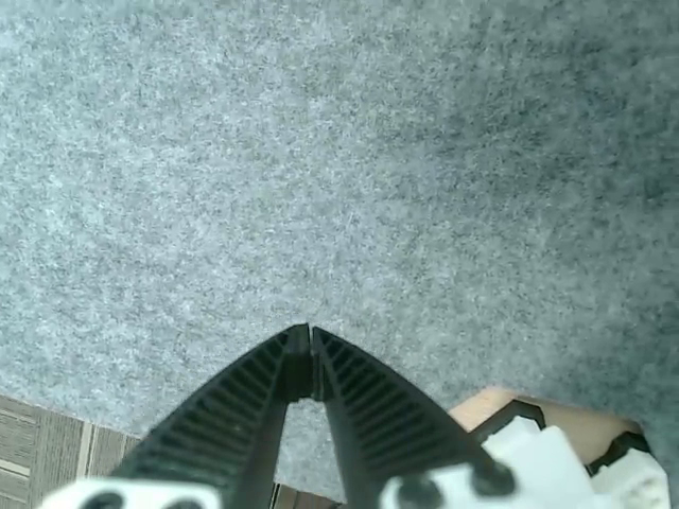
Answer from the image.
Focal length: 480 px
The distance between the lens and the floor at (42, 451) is 123.5 centimeters.
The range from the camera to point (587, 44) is 19.0 centimeters.
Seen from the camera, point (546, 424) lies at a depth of 23.5 centimeters.
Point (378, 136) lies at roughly 20.8 centimeters from the camera.
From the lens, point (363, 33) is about 19.9 centimeters away.
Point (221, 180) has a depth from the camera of 22.2 centimeters.
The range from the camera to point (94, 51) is 21.4 centimeters.
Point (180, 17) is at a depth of 20.7 centimeters.
